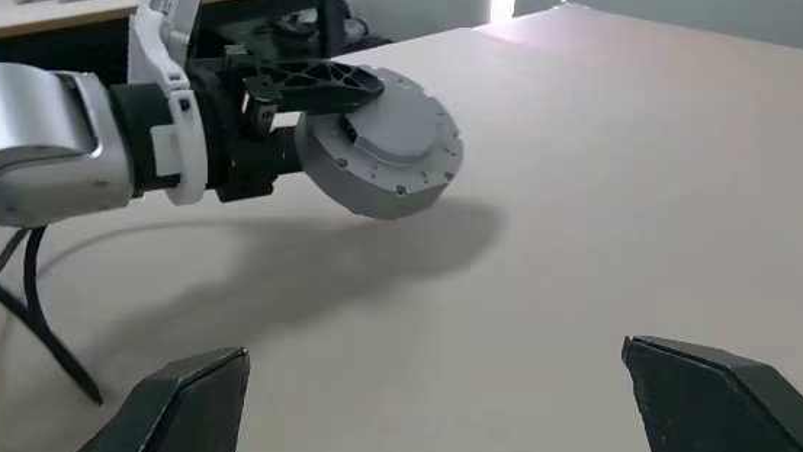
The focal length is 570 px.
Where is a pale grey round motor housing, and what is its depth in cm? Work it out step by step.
Position in the image: (385, 160)
Edge pixels: (354, 112), (426, 207)
Span in pixels = √((426 - 354)² + (207 - 112)²) = 119 px
Actual span ≈ 6.1 cm
Depth = focal length × actual span / span in pixels = 570 × 6.1 / 119 = 29.2 cm
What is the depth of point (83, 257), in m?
0.353
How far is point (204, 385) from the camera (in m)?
0.080
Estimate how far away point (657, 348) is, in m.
0.092
